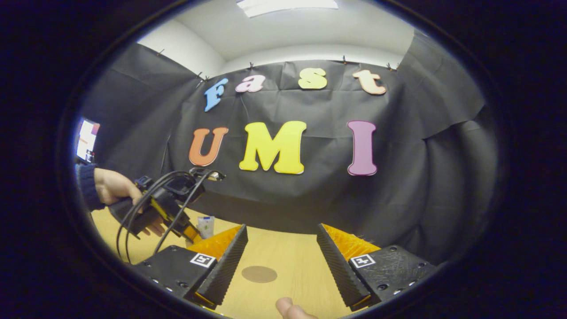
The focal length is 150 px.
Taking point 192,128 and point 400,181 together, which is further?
point 192,128

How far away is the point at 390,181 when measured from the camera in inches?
14.33

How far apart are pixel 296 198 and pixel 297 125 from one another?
25.8cm

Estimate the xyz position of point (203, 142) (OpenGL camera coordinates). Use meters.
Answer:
(-0.335, 0.096, -0.505)

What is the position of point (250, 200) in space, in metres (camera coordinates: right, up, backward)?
(-0.116, -0.144, -0.447)

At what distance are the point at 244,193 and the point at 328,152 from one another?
0.308 metres

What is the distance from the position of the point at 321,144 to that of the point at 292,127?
11.1 cm

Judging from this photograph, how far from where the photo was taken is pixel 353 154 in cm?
38.3

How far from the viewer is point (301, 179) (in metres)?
0.422

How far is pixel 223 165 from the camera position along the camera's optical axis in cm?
47.3

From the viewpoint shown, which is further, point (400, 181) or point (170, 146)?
point (170, 146)

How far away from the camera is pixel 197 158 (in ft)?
1.634

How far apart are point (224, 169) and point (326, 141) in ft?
1.175

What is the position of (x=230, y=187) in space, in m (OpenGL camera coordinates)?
(-0.193, -0.097, -0.461)

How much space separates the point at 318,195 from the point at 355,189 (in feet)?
0.384

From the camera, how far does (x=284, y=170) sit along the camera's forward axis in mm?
432

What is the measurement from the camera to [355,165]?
38.3cm

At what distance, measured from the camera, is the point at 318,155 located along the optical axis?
1.346 feet

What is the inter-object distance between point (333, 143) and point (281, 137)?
0.531 ft

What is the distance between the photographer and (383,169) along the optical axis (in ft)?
1.215
